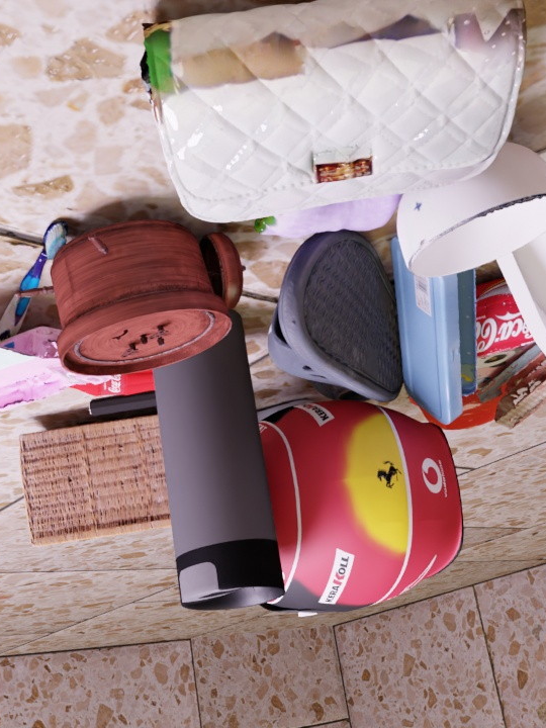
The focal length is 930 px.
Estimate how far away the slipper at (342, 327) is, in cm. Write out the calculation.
Opposite edges: (337, 231), (337, 388)
Physical span across the view ≈ 12.8 cm
Span in the image = 388 - 231 = 157 px
Distance from the camera = focal length · physical span / span in the image = 930 · 12.8 / 157 = 75.8 cm
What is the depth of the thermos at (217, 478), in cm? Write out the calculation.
Opposite edges: (230, 312), (276, 599)
Physical span across the view ≈ 24.1 cm
Span in the image = √((276 - 230)² + (599 - 312)²) = 291 px
Distance from the camera = focal length · physical span / span in the image = 930 · 24.1 / 291 = 77.0 cm
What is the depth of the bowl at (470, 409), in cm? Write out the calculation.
Opposite edges: (427, 421), (500, 399)
Physical span across the view ≈ 9.1 cm
Span in the image = √((500 - 427)² + (421 - 399)²) = 76 px
Distance from the camera = focal length · physical span / span in the image = 930 · 9.1 / 76 = 111.4 cm
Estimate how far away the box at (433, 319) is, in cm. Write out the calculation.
Opposite edges: (396, 237), (448, 424)
Physical span across the view ≈ 16.2 cm
Span in the image = √((448 - 396)² + (424 - 237)²) = 194 px
Distance from the camera = focal length · physical span / span in the image = 930 · 16.2 / 194 = 77.7 cm
